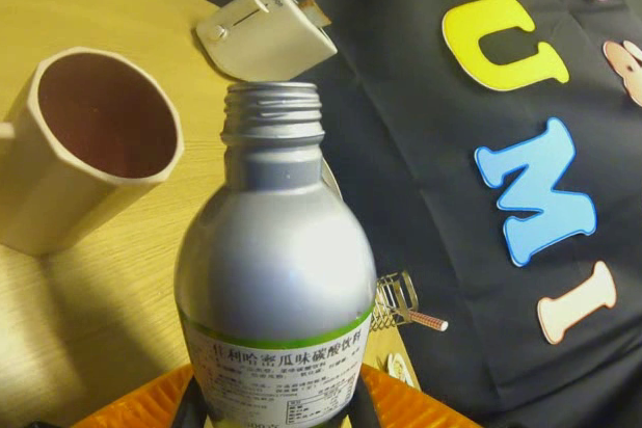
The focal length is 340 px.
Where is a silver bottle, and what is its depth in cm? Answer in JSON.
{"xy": [275, 260], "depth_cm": 8.0}
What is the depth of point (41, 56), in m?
0.228
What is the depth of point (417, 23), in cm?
61.6
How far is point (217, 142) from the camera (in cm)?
40.5
